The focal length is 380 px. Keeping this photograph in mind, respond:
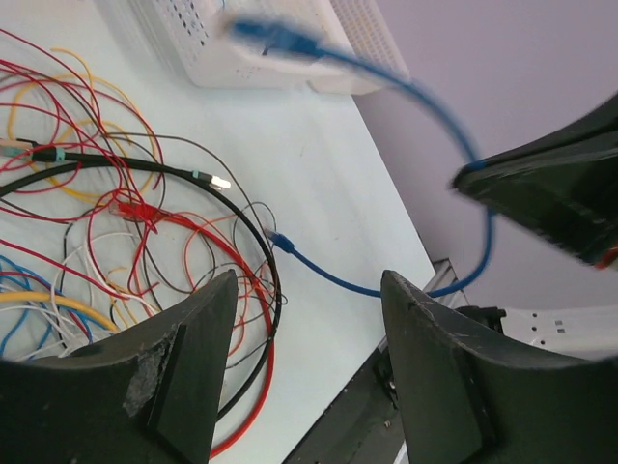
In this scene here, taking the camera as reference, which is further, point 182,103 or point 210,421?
point 182,103

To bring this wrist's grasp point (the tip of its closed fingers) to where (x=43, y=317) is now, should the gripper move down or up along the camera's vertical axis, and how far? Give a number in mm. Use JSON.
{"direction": "down", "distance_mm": 40}

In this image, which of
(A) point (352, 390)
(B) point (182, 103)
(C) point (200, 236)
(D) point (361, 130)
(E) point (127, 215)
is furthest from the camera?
(D) point (361, 130)

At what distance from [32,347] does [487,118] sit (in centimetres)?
76.8

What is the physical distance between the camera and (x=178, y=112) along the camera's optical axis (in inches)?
16.43

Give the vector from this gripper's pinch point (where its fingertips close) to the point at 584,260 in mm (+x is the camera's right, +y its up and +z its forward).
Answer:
(156, 3, 62)

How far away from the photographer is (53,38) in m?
0.339

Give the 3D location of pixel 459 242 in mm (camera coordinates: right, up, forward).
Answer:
(319, -16, 819)

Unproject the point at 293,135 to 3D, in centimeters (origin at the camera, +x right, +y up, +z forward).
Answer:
(-2.9, 14.8, 56.4)

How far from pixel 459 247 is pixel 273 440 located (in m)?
0.606

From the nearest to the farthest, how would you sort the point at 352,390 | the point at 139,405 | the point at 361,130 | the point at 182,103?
the point at 139,405 → the point at 182,103 → the point at 352,390 → the point at 361,130

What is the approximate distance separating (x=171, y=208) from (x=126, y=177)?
0.048 meters

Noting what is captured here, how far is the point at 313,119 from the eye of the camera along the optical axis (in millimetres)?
624

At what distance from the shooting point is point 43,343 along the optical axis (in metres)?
0.257

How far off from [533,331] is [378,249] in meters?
0.254

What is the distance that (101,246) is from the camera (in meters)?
0.308

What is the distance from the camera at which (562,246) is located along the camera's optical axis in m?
0.218

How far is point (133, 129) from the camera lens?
369 millimetres

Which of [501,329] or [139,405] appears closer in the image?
[139,405]

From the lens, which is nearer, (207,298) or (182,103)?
(207,298)

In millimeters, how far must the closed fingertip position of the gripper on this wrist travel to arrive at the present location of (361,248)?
455

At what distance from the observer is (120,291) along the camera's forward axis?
30.7cm

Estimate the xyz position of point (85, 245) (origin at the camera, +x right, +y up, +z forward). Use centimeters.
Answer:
(-18.1, -0.8, 29.8)

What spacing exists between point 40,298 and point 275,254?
0.247 meters

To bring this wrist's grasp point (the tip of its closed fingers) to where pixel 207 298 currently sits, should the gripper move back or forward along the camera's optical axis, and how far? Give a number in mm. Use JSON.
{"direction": "back", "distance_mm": 38}

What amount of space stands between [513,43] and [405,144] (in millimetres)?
263

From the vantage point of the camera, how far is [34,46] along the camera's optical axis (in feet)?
1.051
